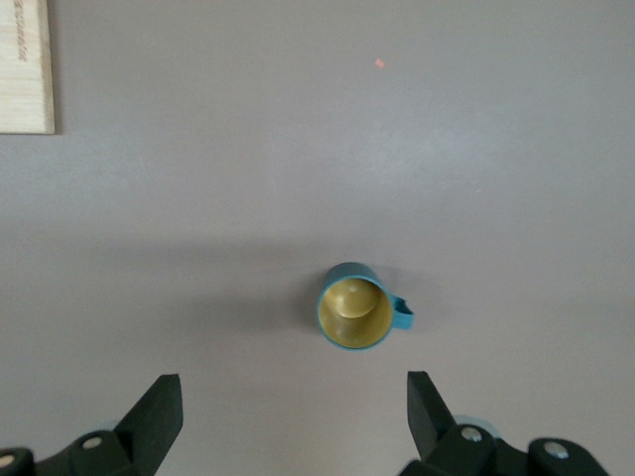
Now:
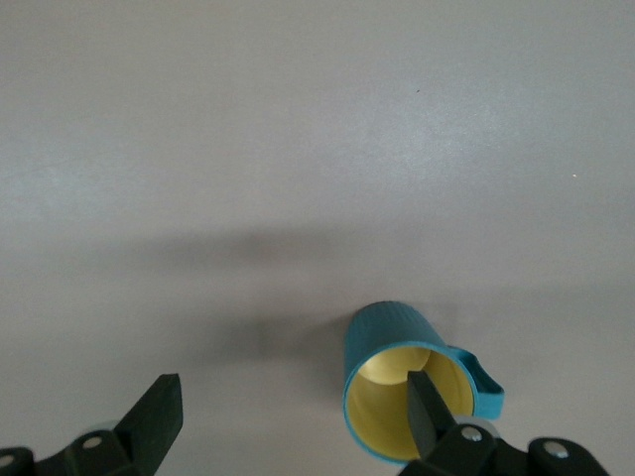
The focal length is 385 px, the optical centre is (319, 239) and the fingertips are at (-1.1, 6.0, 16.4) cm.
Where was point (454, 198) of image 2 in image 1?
[401, 198]
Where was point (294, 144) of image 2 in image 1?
[299, 155]
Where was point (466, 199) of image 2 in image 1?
[409, 200]
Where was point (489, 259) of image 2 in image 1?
[421, 239]
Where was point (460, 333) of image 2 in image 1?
[399, 288]
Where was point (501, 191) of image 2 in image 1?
[431, 196]
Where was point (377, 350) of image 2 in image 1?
[338, 279]
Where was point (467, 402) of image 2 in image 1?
[389, 316]
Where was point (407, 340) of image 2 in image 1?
[356, 276]
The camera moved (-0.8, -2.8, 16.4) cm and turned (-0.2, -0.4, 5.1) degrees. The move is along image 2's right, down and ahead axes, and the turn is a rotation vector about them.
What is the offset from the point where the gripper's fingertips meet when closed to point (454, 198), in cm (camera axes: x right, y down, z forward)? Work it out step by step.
Same point in image 1: (401, 198)
Lens distortion: small
With the camera's turn undone = (401, 198) rotated by (0.2, 0.4, -5.1) degrees = (400, 189)
Parallax in x = 400 − 454 = -54 px
Pixels from centre = 400 − 319 = 81 px
Depth = (focal length × move right − pixels from centre × move ahead) ÷ parallax = (385 × (-0.8) − 81 × 16.4) ÷ (-54) = (-308 − 1328.4) ÷ (-54) = -1636.4 ÷ (-54) = 30.3 cm
Right of the camera = (x − centre x) × depth ÷ focal length = (454 − 319) × 30.3 ÷ 385 = 10.6 cm
Down from the camera = (y − centre y) × depth ÷ focal length = (198 − 239) × 30.3 ÷ 385 = -3.2 cm
From the fingertips = (right, down, depth) − fingertips = (10.6, -3.2, 30.3) − (-1.1, 6.0, 16.4) = (11.7, -9.2, 13.9) cm
Is that point where the fingertips would close? no
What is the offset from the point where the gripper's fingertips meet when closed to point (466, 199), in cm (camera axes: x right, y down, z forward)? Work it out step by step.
Same point in image 1: (409, 200)
Lens distortion: small
With the camera's turn undone = (409, 200) rotated by (0.2, 0.4, -5.1) degrees = (408, 191)
Parallax in x = 408 − 466 = -58 px
Pixels from centre = 408 − 319 = 89 px
Depth = (focal length × move right − pixels from centre × move ahead) ÷ parallax = (385 × (-0.8) − 89 × 16.4) ÷ (-58) = (-308 − 1459.6) ÷ (-58) = -1767.6 ÷ (-58) = 30.5 cm
Right of the camera = (x − centre x) × depth ÷ focal length = (466 − 319) × 30.5 ÷ 385 = 11.6 cm
Down from the camera = (y − centre y) × depth ÷ focal length = (199 − 239) × 30.5 ÷ 385 = -3.2 cm
From the fingertips = (right, down, depth) − fingertips = (11.6, -3.2, 30.5) − (-1.1, 6.0, 16.4) = (12.7, -9.2, 14.1) cm
Is that point where the fingertips would close? no
